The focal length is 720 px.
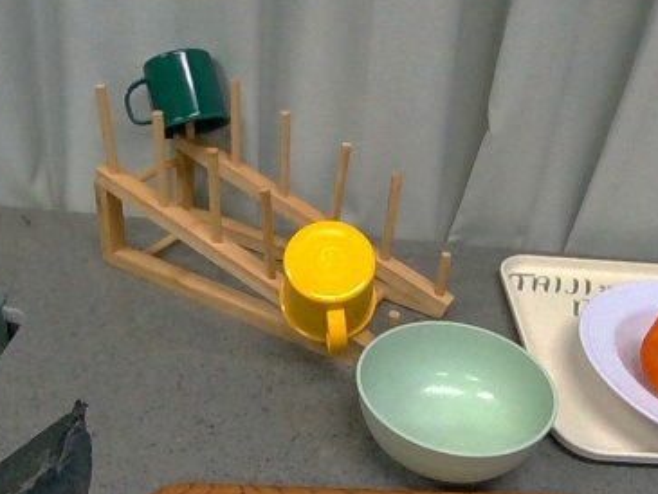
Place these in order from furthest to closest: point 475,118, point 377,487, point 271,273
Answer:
1. point 475,118
2. point 271,273
3. point 377,487

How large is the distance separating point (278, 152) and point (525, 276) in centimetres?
28.3

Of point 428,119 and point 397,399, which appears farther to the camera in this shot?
point 428,119

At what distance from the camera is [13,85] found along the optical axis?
736 millimetres

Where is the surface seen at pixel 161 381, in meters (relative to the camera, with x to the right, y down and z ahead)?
(-0.132, 0.105, 0.556)

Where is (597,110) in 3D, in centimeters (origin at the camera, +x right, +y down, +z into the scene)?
(26.5, -13.3, 72.5)

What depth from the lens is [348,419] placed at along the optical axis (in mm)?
532

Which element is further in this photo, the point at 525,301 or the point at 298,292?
the point at 525,301

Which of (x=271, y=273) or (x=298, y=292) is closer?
(x=298, y=292)

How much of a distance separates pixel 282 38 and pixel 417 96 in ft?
0.463

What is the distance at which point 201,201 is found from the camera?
77.6 cm

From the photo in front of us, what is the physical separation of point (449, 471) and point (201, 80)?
0.439m

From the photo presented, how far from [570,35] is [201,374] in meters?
0.444

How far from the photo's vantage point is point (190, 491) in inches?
17.64

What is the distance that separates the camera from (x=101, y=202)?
2.196ft

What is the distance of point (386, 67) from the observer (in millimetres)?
690

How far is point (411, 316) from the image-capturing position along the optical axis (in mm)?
662

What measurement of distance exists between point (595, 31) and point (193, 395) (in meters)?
0.489

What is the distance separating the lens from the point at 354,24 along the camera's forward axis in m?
0.689

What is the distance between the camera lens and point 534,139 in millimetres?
718

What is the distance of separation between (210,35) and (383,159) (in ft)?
0.679

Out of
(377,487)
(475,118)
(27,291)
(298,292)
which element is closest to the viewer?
(377,487)

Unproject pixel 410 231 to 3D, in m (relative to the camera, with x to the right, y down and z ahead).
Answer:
(0.087, -0.015, 0.777)
